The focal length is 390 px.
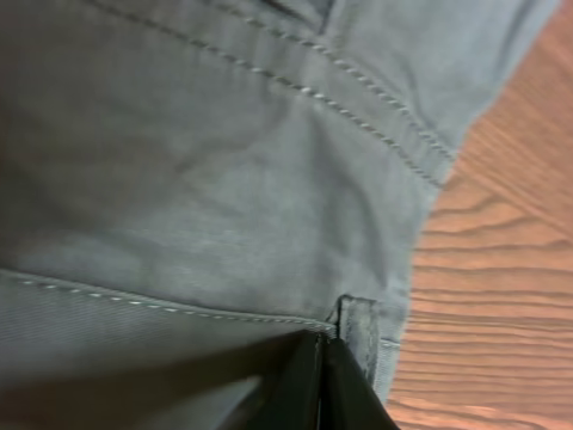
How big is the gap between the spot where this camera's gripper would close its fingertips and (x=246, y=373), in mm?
73

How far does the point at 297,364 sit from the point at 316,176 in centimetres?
9.4

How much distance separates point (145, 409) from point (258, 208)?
0.09 metres

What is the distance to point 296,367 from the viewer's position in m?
0.07

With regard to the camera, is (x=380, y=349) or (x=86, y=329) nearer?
(x=86, y=329)

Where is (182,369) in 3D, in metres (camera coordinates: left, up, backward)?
(0.039, -0.058, -0.149)

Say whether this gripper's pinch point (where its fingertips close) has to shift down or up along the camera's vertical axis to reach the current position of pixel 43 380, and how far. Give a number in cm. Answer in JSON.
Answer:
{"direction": "down", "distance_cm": 2.1}

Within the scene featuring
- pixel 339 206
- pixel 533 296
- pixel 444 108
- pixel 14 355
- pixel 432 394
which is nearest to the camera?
pixel 14 355

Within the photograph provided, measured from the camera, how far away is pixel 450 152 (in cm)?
18.9

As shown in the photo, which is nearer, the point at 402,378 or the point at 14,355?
the point at 14,355

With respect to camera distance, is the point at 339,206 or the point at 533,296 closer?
the point at 339,206

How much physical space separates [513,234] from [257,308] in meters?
0.16

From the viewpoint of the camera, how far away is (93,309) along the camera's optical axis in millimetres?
136

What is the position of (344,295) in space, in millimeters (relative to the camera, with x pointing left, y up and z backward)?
(-26, -35, -169)

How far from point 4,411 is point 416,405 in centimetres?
18.0

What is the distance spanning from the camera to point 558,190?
226mm

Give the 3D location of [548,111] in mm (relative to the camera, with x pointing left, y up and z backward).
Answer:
(-154, 61, -213)

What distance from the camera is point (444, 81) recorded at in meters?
0.18

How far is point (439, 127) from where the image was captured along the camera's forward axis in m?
0.18

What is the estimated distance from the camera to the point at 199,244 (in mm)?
145

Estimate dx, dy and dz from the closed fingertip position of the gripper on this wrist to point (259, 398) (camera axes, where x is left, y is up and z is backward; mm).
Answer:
(19, -41, -65)

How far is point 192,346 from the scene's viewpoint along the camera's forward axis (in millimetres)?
148

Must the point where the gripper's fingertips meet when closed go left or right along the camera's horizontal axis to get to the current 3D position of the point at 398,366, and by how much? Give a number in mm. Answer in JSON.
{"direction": "right", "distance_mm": 49}

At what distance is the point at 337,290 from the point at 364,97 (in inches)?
3.32

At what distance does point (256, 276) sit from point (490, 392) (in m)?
0.18

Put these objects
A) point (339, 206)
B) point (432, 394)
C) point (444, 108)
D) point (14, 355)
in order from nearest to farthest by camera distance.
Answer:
point (14, 355) < point (339, 206) < point (444, 108) < point (432, 394)

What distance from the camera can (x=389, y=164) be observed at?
17.4 cm
